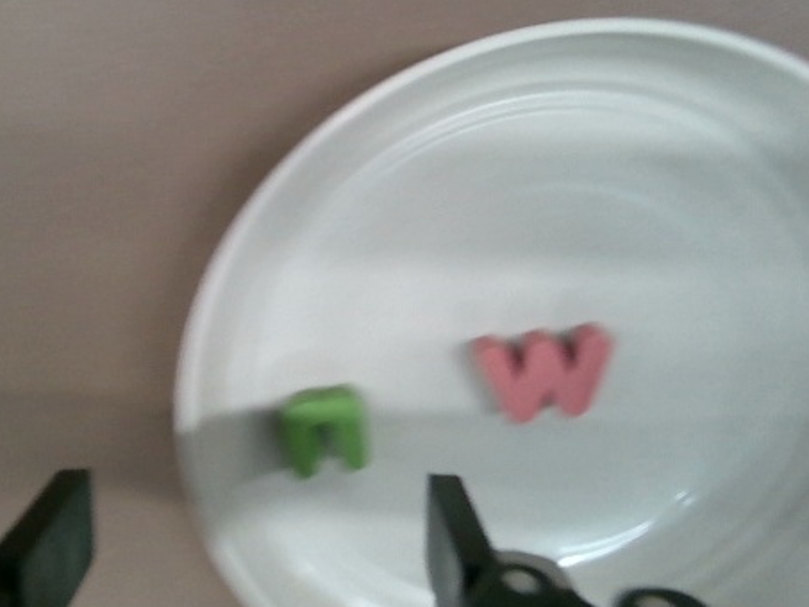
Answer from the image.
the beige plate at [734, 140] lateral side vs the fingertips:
right
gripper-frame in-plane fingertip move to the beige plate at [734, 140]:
4.5in to the right and 3.4in up
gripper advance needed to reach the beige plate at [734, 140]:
0.5in
